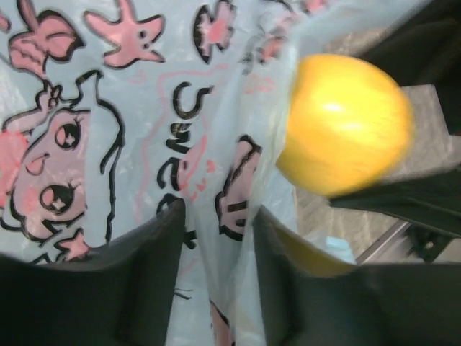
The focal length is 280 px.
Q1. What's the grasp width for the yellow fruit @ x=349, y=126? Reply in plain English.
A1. Close to 2.3 inches.

